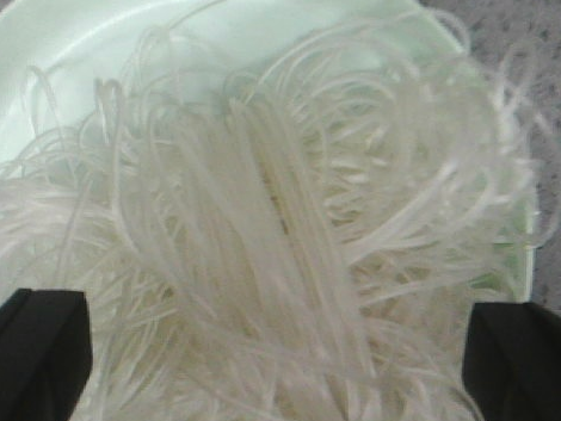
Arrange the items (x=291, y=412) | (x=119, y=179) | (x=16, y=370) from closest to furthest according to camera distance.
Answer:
1. (x=16, y=370)
2. (x=291, y=412)
3. (x=119, y=179)

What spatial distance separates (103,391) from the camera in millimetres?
149

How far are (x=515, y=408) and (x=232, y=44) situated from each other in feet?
0.463

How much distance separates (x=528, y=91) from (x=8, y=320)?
6.58 inches

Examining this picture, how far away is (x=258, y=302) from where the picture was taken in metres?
0.150

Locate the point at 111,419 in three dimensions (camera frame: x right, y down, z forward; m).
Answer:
(-0.042, 0.052, 0.148)

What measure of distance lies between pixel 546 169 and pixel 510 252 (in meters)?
0.034

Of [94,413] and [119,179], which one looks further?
[119,179]

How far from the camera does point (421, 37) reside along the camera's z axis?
0.587 ft

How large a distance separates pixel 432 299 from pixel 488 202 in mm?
35

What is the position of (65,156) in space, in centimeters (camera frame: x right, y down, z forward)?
(-6.7, -1.7, 18.4)

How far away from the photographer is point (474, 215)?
0.580 ft

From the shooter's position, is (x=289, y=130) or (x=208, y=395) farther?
(x=289, y=130)

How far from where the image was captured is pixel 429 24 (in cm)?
17.5

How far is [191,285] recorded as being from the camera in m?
0.152

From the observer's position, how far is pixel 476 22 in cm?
19.2

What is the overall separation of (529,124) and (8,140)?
0.162 meters

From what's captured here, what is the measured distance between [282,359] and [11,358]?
0.074 meters

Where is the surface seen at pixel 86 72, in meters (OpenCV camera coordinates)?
(-0.061, -0.044, 0.186)

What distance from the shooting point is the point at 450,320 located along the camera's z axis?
0.167m

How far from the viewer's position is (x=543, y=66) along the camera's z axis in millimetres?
192

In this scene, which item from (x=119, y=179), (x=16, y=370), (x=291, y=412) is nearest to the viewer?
(x=16, y=370)

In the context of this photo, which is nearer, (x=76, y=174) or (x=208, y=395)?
(x=208, y=395)
